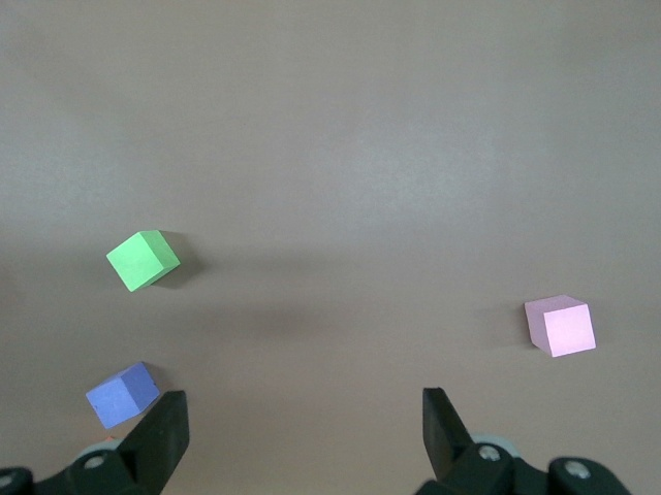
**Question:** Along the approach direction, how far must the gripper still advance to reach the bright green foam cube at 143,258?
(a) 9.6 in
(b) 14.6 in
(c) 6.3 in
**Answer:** (b)

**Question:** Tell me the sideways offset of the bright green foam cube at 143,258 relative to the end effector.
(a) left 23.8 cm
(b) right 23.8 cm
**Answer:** (a)

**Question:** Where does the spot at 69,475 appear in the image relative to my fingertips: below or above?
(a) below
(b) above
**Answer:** (a)

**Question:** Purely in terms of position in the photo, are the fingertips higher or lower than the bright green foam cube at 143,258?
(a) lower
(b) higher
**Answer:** (a)

